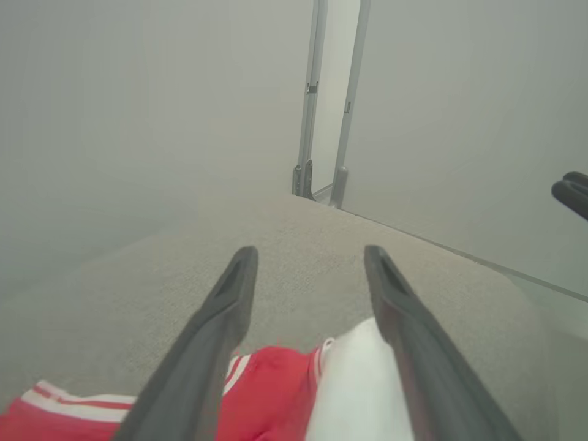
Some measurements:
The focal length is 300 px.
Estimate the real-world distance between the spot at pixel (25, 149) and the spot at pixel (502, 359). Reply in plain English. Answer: Between the spot at pixel (25, 149) and the spot at pixel (502, 359), the distance is 643 mm.
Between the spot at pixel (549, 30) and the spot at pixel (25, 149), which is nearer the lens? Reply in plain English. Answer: Between the spot at pixel (25, 149) and the spot at pixel (549, 30), the one closer to the camera is the spot at pixel (25, 149).
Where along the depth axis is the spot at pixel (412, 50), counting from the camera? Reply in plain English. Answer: The spot at pixel (412, 50) appears at a camera distance of 744 mm.
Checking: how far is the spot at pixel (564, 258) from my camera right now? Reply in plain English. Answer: The camera sees the spot at pixel (564, 258) at a depth of 737 mm.
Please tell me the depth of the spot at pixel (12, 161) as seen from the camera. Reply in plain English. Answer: The depth of the spot at pixel (12, 161) is 428 mm.
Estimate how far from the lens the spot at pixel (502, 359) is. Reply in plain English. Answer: Seen from the camera, the spot at pixel (502, 359) lies at a depth of 264 mm.
